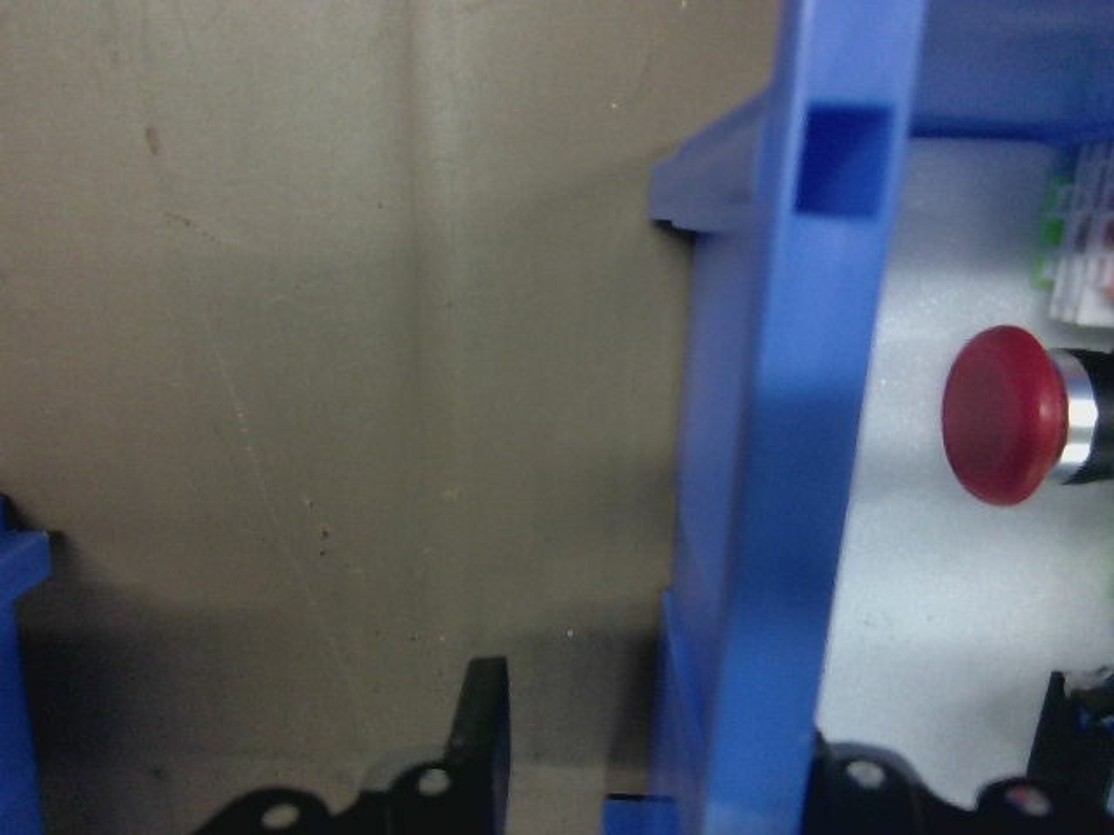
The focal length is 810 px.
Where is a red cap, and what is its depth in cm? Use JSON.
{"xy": [1003, 395], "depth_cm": 16.8}
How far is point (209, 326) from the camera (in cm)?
21.5
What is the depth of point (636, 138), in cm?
20.0
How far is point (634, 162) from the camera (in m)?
0.20
